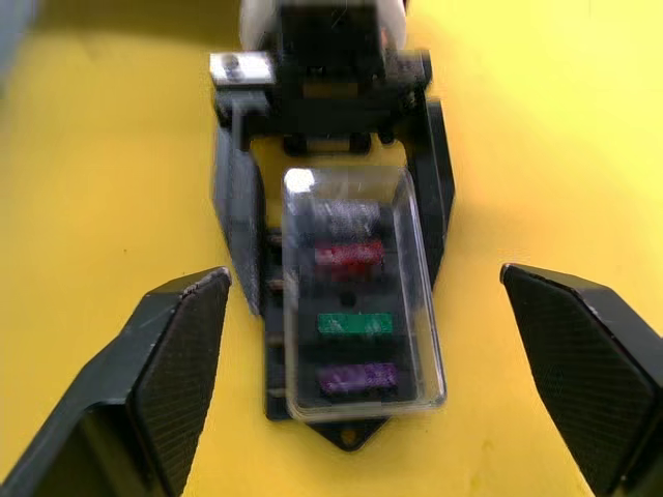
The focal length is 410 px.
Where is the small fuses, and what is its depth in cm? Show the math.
Position in the image: (351, 321)
Endpoints: (317, 325), (392, 325)
Size in pixels = 392 − 317 = 75 px
Actual size ≈ 2.2 cm
Depth = focal length × actual size ÷ size in pixels = 410 × 2.2 ÷ 75 = 12.0 cm
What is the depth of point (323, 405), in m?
0.113
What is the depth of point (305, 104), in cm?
14.5
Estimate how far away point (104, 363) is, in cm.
6.1
